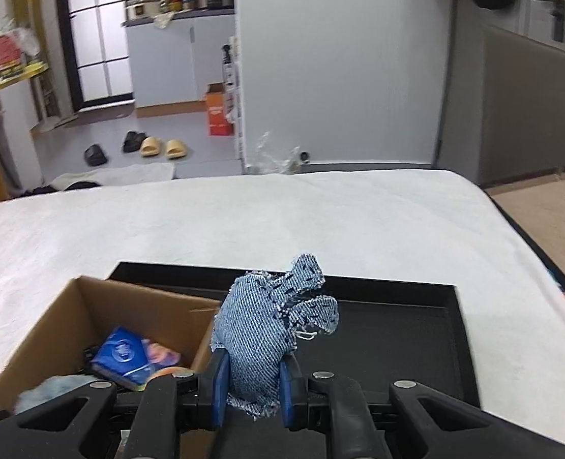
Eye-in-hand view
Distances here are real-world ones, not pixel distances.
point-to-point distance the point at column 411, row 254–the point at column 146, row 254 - 357 mm
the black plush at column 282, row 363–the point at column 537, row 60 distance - can't see any black plush
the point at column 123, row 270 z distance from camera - 418 mm
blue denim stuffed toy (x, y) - column 259, row 332
